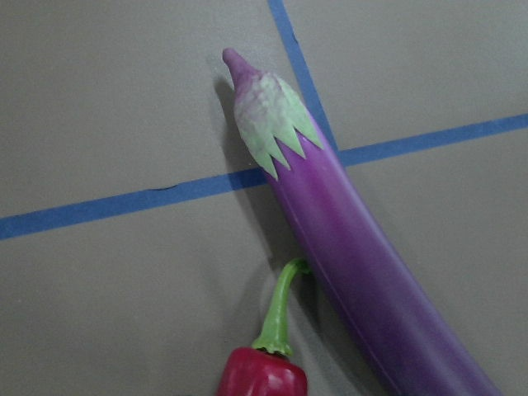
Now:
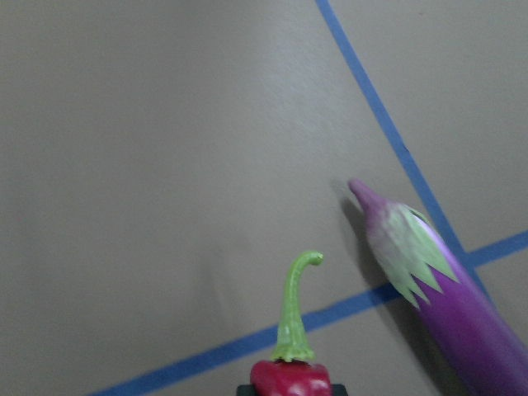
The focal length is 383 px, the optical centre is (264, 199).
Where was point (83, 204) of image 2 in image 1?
out of view
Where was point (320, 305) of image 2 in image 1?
[172, 183]
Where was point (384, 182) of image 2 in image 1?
[266, 69]
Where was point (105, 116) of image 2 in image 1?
out of view
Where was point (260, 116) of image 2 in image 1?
out of view
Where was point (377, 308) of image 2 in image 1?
[235, 191]
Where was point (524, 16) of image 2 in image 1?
out of view
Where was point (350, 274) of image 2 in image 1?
[212, 155]
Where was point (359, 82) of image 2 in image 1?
out of view
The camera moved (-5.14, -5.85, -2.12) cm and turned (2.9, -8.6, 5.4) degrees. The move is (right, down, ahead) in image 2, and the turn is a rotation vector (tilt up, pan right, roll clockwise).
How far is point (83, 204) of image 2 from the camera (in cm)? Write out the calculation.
Match in image 1: out of view, so can't triangulate
Depth by eye ~ 24.5 cm
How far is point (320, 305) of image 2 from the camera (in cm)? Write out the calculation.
Match in image 1: (172, 183)
Lens distortion: small
Corrected for the turn = (172, 183) rotated by (-2.9, 8.6, -5.4) degrees = (231, 208)
Shift in y = 208 - 305 = -97 px
Pixels from centre = 208 - 199 = 9 px
Depth = (focal length * move down - pixels from centre * move ahead) / shift = (383 * (-5.85) - 9 * (-2.12)) / (-97) = (-2240.55 - (-19.08)) / (-97) = -2221.47 / (-97) = 22.9 cm
